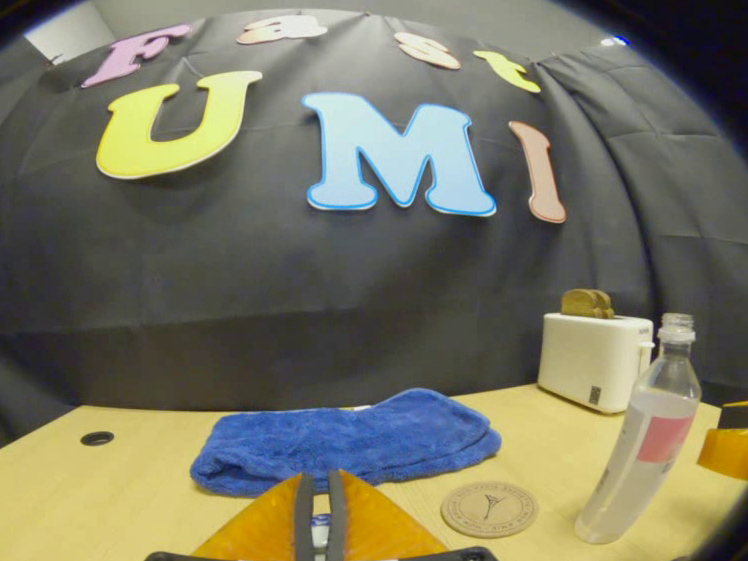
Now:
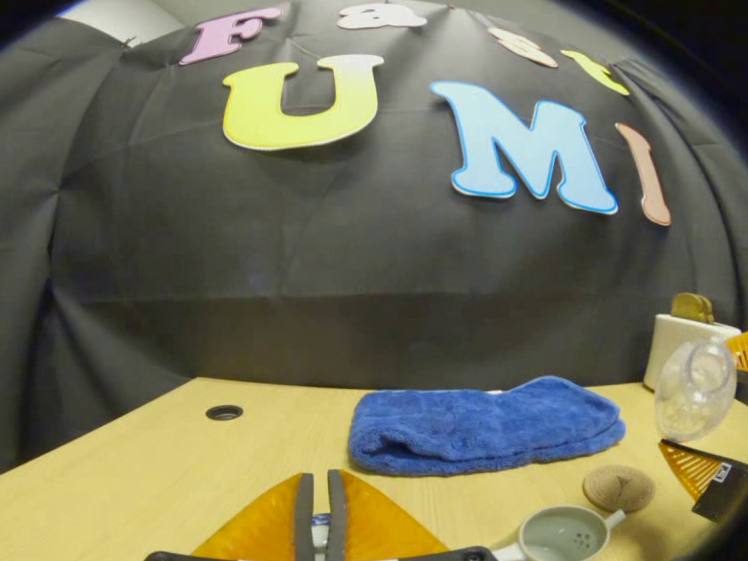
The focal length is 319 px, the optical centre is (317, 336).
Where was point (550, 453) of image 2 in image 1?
[404, 472]
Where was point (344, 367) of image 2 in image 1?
[212, 390]
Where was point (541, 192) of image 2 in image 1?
[406, 200]
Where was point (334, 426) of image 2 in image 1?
[191, 449]
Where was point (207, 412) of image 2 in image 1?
[82, 439]
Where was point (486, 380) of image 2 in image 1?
[358, 395]
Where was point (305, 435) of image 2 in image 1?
[164, 458]
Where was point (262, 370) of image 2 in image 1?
[135, 397]
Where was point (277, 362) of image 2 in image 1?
[147, 388]
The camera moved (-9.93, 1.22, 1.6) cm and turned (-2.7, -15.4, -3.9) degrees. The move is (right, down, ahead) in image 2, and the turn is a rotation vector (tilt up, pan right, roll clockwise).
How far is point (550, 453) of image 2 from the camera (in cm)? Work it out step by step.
Same point in image 1: (404, 472)
Lens distortion: too large to triangulate
Estimated depth ≈ 27.4 cm
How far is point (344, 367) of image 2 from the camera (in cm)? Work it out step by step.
Same point in image 1: (212, 390)
Lens distortion: too large to triangulate
Estimated depth ≈ 57.8 cm
